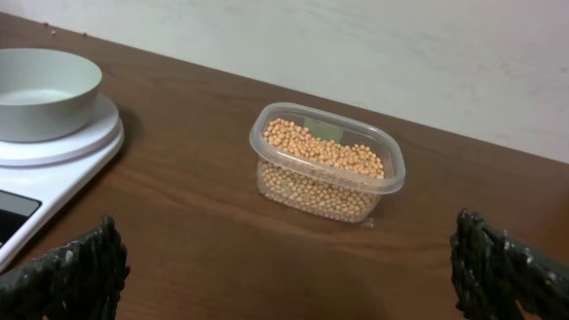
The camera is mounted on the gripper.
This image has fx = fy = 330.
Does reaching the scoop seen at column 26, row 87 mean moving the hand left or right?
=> Left.
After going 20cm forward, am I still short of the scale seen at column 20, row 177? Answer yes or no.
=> no
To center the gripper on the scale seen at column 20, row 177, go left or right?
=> Going by the photo, left.
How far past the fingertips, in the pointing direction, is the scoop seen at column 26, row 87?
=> 25.7cm ahead.
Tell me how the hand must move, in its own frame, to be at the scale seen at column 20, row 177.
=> Go 22.0cm left, 7.7cm down and 16.2cm forward.
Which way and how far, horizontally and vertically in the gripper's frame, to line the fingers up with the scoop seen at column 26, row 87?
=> You'd move 26.8cm left and 2.9cm down.
